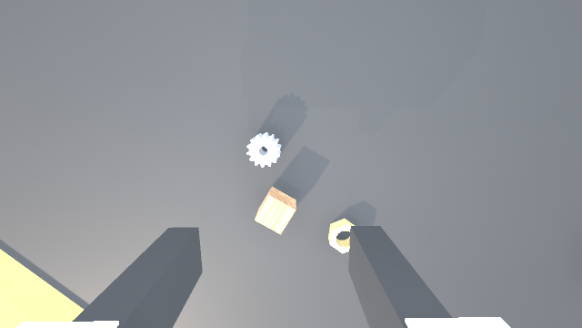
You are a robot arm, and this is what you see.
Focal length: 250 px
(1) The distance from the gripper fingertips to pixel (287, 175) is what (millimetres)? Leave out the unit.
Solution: 123
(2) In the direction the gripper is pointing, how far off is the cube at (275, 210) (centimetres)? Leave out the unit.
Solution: 9.7
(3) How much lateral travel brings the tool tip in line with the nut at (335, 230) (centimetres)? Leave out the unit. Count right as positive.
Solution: 4.8
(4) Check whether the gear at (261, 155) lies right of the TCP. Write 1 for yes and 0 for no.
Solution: 0
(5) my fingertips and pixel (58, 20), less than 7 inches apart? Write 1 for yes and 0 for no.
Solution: 0
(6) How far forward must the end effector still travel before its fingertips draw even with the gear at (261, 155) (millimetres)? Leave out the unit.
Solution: 102
